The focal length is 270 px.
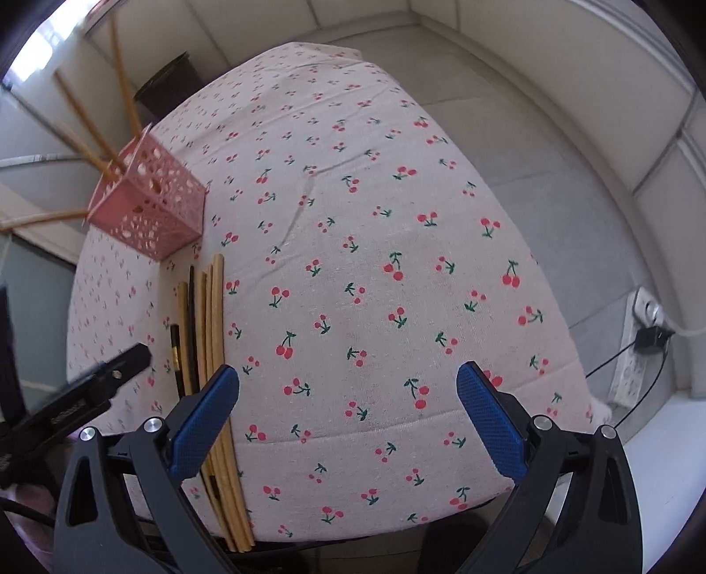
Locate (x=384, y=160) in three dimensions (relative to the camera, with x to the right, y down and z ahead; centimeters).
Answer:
(2.9, -10.4, 19.6)

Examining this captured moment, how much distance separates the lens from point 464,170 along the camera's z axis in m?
0.18

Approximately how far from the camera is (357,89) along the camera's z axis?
0.24m

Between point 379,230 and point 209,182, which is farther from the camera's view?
point 209,182

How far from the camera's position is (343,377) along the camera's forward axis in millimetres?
157

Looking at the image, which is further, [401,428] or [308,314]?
[308,314]

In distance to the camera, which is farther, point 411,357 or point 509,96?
point 509,96

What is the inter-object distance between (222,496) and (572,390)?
25.1cm

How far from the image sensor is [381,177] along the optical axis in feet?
0.63

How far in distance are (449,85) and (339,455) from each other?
2.729 ft

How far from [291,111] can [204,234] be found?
0.16 m

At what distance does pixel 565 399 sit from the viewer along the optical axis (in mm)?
116

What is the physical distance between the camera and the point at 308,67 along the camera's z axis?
272 mm

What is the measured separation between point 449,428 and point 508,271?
101 millimetres

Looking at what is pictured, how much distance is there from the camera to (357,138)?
0.691 feet

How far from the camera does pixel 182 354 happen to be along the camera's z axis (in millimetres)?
188

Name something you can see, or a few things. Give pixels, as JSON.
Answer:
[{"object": "power strip", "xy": [627, 380]}, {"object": "dark bin", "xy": [165, 86]}]

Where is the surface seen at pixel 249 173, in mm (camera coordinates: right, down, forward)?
(-95, -114, 232)
